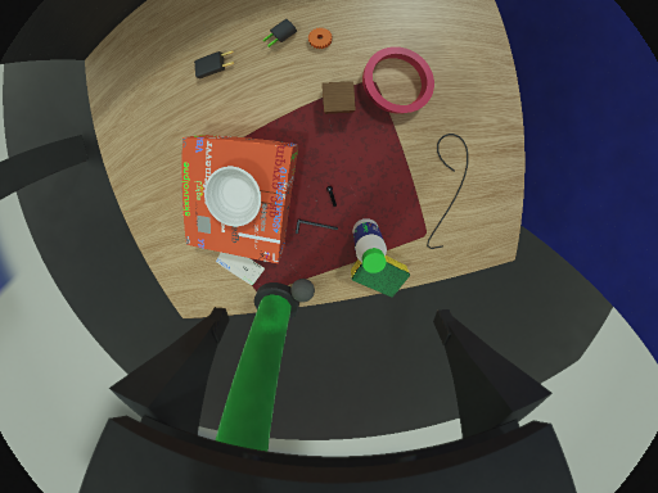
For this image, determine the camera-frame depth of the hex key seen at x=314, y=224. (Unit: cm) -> approximately 37.1cm
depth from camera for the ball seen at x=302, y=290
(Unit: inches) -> approximately 15.5in
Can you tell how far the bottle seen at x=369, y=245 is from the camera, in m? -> approximately 0.302m
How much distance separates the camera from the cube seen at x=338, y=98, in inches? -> approximately 9.8in
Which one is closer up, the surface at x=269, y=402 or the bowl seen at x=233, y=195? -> the surface at x=269, y=402
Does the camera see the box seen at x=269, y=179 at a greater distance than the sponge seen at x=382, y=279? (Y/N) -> N
